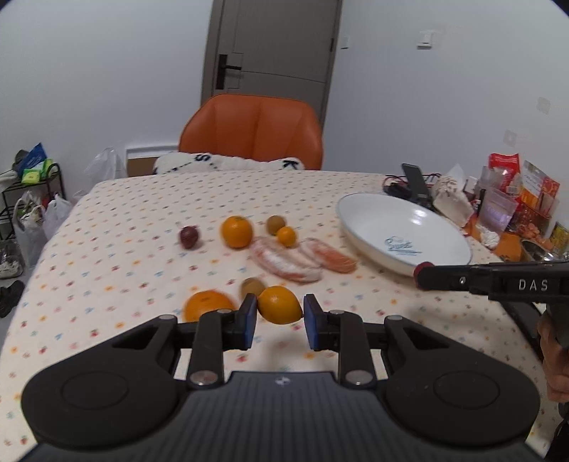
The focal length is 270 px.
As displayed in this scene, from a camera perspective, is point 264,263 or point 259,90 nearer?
point 264,263

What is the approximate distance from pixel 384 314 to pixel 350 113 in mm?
1582

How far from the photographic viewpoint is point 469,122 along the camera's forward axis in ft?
2.616

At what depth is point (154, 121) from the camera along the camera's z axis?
141.7cm

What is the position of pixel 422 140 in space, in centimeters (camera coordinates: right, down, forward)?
(65.2, -45.4, 105.7)

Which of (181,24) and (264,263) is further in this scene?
(181,24)

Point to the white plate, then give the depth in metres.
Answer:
(405, 233), 0.389 metres

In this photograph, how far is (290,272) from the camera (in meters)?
0.264

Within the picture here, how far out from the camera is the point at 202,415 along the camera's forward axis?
45mm

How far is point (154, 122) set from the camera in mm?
1421

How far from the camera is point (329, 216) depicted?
41.6cm

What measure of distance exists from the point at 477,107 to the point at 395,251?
90.8 centimetres

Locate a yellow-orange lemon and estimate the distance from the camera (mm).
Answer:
(280, 305), 140 mm

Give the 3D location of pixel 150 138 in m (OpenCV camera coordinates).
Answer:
(-0.848, -0.642, 1.467)

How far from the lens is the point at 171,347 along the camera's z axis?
0.083 m

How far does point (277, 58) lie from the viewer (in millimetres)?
1459

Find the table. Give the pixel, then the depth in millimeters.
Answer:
(107, 220), 324 millimeters

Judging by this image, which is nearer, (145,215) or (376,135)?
(145,215)

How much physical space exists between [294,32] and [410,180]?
5.029 ft

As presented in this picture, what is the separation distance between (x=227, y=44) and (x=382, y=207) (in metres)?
1.539
